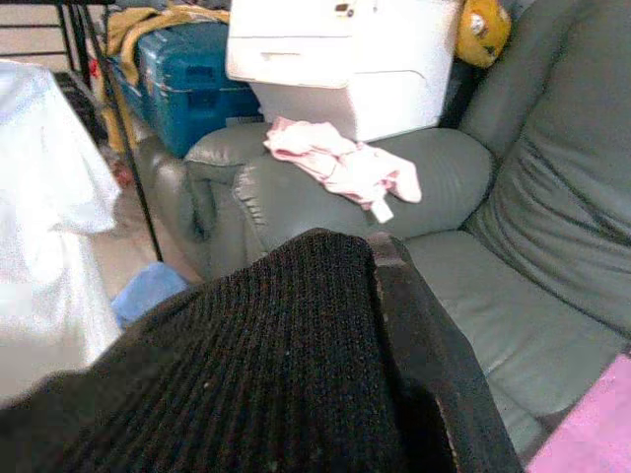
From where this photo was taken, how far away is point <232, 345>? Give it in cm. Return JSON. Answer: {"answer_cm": 6.3}
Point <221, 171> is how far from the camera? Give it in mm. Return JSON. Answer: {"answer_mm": 742}
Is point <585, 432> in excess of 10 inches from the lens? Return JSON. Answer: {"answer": true}
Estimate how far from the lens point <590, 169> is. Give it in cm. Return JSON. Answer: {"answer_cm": 68.6}
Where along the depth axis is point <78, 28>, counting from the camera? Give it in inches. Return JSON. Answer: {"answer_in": 41.8}
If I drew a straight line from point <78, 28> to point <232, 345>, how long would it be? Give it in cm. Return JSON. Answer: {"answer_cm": 131.1}
